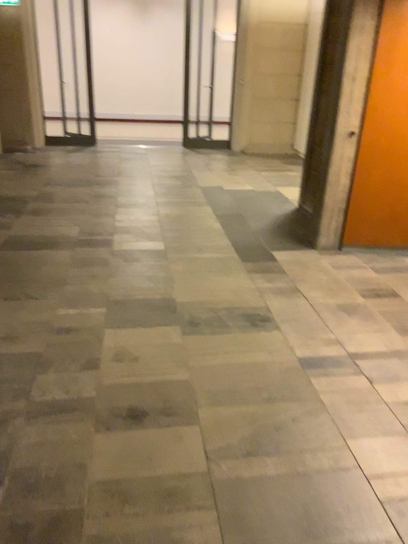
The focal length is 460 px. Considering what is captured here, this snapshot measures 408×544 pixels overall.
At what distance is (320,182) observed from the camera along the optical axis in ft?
15.4

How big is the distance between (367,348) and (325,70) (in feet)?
10.5

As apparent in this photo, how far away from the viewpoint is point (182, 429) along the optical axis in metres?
1.96

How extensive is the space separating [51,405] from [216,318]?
1.16 metres

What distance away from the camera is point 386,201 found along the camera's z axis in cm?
376

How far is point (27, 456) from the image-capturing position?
70.4 inches

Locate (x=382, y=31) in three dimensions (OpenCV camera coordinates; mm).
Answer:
(1301, -1698, 3301)

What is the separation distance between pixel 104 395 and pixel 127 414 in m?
0.18

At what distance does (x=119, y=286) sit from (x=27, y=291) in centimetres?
61

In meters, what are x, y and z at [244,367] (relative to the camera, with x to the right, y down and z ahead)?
(0.22, 0.54, 2.41)

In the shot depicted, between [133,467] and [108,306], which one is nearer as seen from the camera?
[133,467]

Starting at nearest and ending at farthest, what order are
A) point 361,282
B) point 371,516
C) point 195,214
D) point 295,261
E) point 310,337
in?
1. point 371,516
2. point 310,337
3. point 361,282
4. point 295,261
5. point 195,214

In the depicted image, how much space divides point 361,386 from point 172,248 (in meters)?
2.07

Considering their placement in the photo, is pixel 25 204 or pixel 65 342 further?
pixel 25 204

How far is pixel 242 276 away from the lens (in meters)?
3.47

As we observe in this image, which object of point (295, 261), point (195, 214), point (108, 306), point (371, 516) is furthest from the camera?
point (195, 214)

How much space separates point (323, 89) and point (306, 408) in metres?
3.64

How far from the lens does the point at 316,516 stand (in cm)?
161

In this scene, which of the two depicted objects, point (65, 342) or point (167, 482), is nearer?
point (167, 482)

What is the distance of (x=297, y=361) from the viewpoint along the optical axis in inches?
97.8

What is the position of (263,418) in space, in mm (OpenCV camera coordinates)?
(273, 690, 2059)

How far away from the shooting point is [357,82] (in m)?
3.40

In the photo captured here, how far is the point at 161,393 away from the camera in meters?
2.18
